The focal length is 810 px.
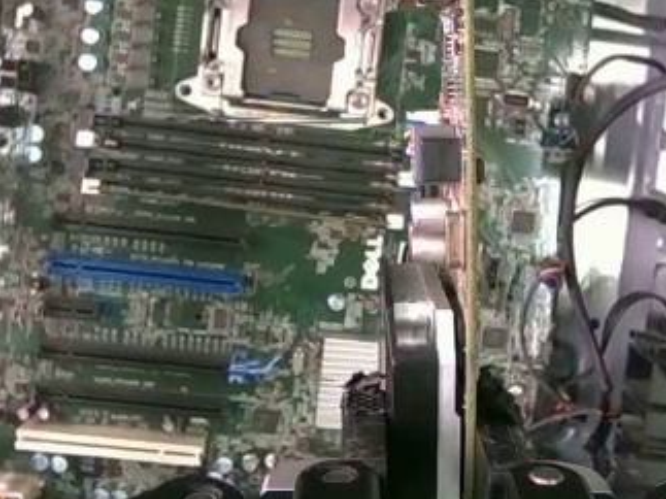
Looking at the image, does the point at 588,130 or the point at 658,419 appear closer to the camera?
the point at 658,419

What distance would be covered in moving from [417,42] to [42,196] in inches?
7.57

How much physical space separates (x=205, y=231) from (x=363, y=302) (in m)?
0.083

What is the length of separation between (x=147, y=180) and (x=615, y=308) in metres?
0.228

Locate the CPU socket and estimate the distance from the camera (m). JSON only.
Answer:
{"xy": [285, 38], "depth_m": 0.378}

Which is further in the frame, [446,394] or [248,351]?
[248,351]

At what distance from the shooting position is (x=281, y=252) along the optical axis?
0.394 m

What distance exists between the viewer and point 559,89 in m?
0.384

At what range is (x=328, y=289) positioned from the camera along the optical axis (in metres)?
0.397

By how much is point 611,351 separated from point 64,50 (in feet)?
0.981

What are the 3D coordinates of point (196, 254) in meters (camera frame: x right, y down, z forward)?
(-0.064, 0.002, 0.394)

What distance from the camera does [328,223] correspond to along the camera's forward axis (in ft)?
1.287

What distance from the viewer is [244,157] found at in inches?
15.22

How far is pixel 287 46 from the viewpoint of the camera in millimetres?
379

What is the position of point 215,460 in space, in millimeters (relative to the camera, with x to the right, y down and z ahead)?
(-56, 101, 407)

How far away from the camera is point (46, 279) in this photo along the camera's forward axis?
0.395m

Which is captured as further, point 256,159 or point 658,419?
point 256,159

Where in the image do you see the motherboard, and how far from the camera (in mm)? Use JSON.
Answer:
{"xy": [209, 184], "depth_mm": 388}

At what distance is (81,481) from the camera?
40.9 centimetres

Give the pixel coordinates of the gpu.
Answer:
(444, 287)
